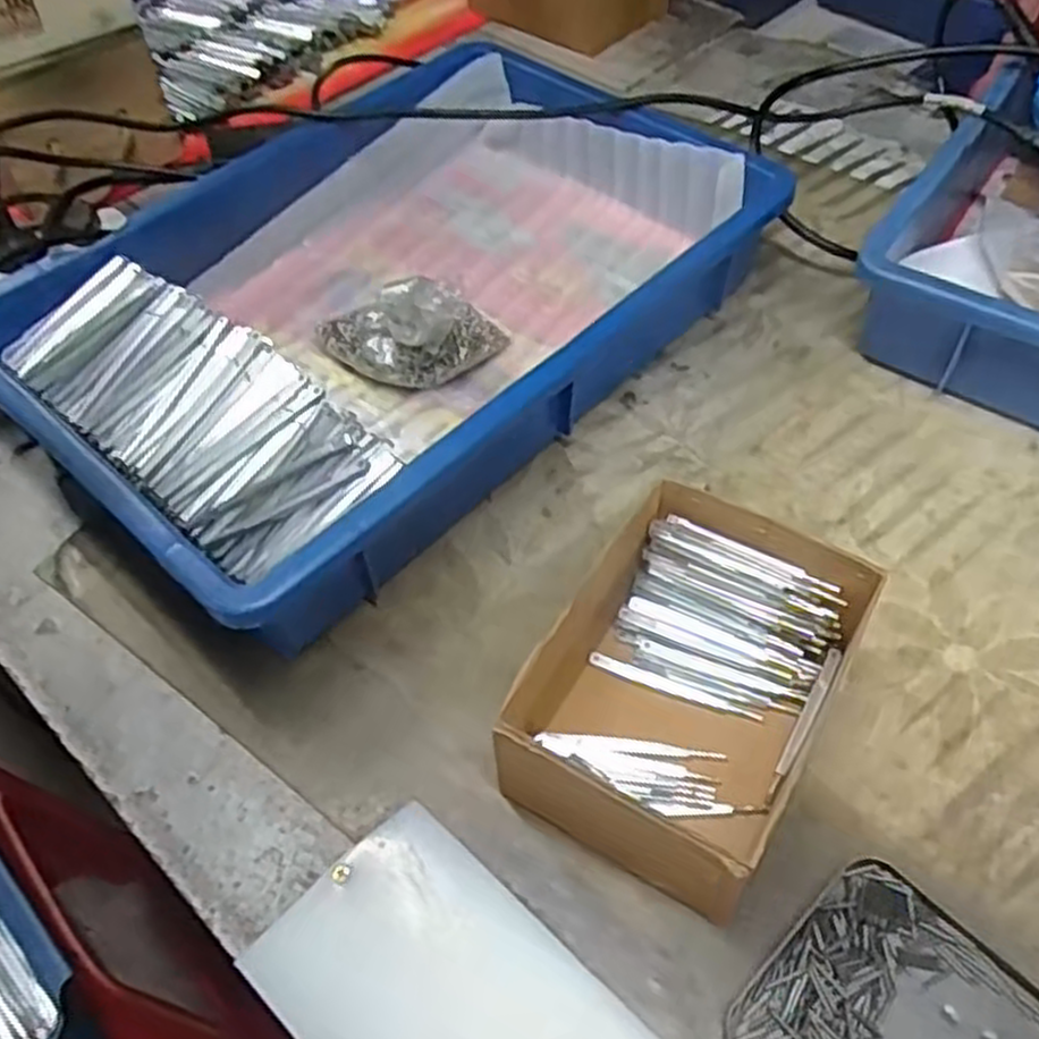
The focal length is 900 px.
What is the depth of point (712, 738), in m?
0.358
